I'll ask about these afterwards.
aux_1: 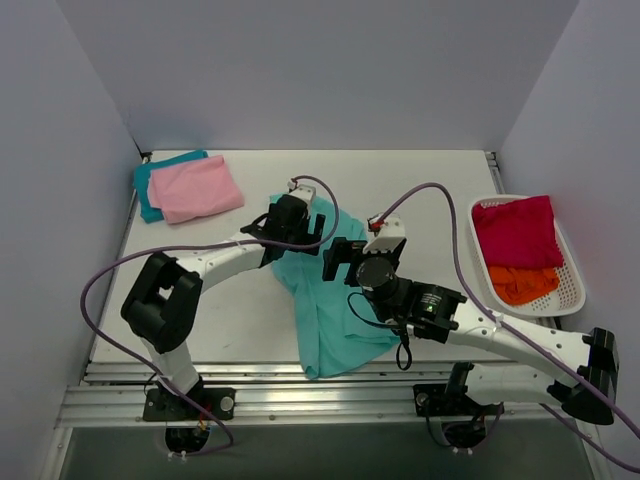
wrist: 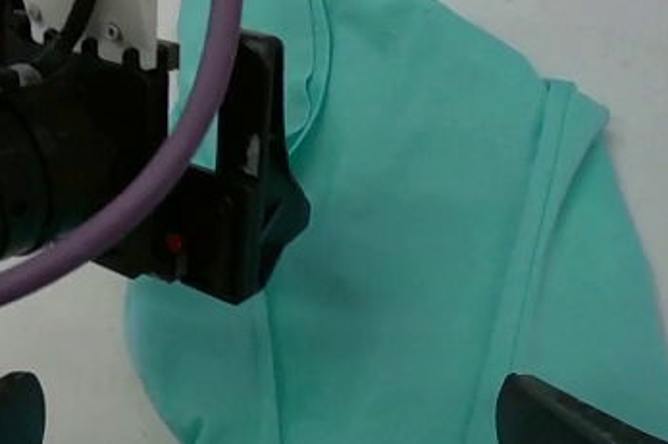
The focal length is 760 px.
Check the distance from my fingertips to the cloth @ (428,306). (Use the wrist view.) 262 mm
